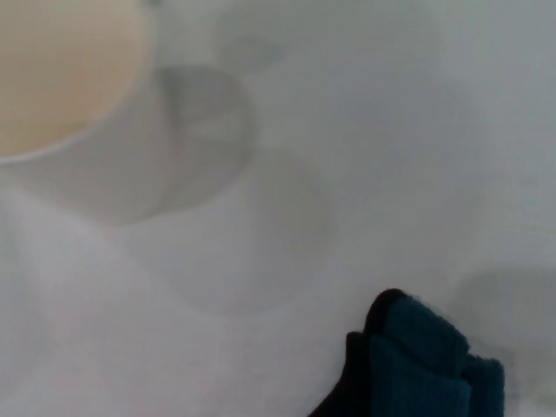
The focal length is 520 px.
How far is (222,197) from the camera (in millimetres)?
244

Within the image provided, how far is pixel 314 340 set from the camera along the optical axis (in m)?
0.220

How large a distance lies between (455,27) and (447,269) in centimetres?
12.7

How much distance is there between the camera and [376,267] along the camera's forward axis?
0.754ft

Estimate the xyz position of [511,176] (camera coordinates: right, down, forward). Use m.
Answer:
(0.103, -0.015, 0.242)

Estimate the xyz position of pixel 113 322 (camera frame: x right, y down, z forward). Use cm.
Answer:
(-7.3, 4.8, 22.6)

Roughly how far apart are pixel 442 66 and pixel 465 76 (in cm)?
1.2

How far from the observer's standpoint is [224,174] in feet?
0.814

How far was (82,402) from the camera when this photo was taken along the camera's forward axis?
0.216 metres

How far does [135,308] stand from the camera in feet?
0.748

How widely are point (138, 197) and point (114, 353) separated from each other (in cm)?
6.8

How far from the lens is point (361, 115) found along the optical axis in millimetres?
255

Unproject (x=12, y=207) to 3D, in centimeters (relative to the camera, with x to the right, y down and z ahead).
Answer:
(-12.6, -0.1, 24.7)

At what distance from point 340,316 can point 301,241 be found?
37 millimetres

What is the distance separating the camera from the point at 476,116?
0.829ft

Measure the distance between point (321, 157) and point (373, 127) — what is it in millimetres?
29

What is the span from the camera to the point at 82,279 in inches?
9.20

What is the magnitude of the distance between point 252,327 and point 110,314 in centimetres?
6.1
